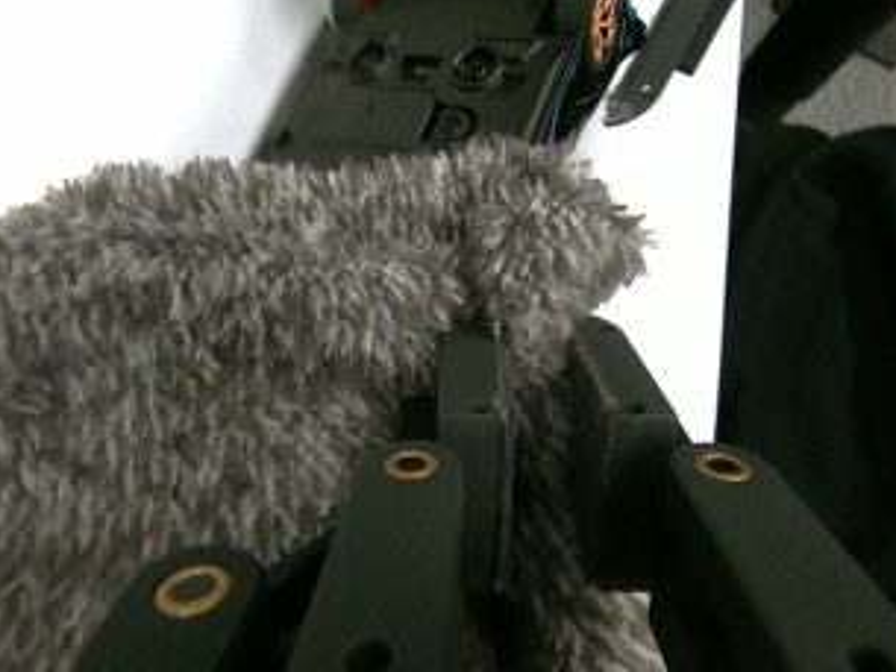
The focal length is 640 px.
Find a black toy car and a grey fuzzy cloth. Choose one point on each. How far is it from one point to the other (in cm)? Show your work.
Black toy car: at (459, 51), depth ≈ 14.0 cm
Grey fuzzy cloth: at (186, 318), depth ≈ 10.7 cm
Difference in the image plane ≈ 7.5 cm
Depth difference = 14.0 − 10.7 = 3.3 cm
Distance = √(difference in the image plane² + depth difference²) = √(7.5² + 3.3²) = 8.2 cm
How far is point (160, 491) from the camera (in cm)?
9.9
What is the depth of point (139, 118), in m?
0.16
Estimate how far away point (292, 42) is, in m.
0.17
